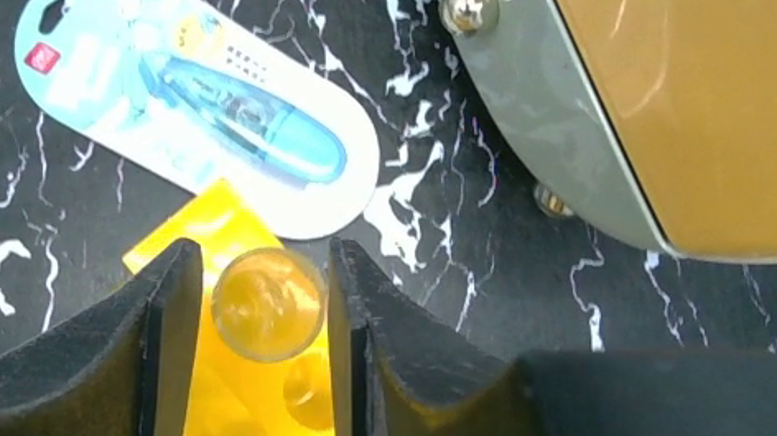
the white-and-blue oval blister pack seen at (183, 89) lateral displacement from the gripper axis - left: 3.9 cm
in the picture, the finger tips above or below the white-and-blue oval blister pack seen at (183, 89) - below
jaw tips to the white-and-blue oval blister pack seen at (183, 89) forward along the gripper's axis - 14.0 cm
